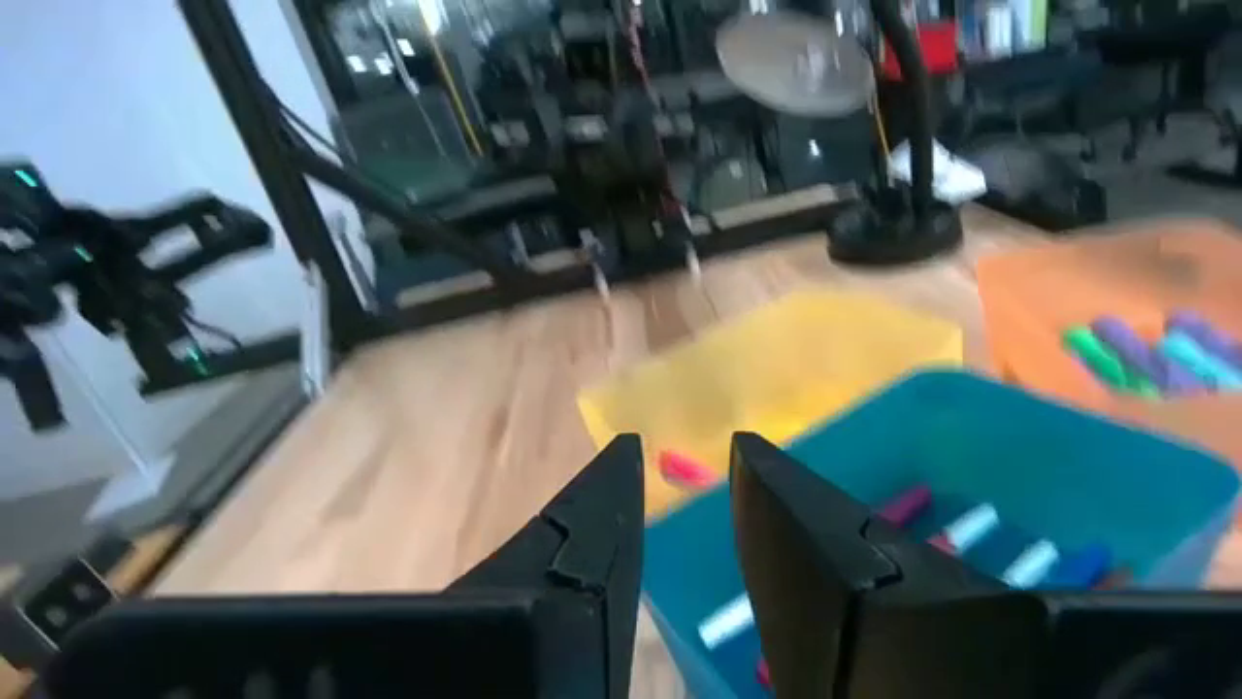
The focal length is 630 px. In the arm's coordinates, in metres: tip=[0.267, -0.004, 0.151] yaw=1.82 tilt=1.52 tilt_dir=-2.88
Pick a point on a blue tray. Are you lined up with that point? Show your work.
Blue tray: at (913, 486)
Spot straight below the gripper: below the image
Offset right in the image ~ 0.098 m
Offset up in the image ~ 0.170 m
Image right, in the arm's axes = (cos(yaw), sin(yaw)) = (cos(1.82), sin(1.82)) = (-0.247, 0.969)
Image up, in the arm's axes = (-sin(yaw), cos(yaw)) = (-0.969, -0.247)
Move = offset right * image right + offset up * image up = 0.098 * (-0.247, 0.969) + 0.170 * (-0.969, -0.247) = (-0.189, 0.053) m
New position = tip + move = (0.267, -0.004) + (-0.189, 0.053) = (0.078, 0.049) m
Distance to move = sqrt((-0.189)**2 + 0.053**2) = 0.196 m
Lined up (within 0.02 m)? 0.196 >= 0.02, so no
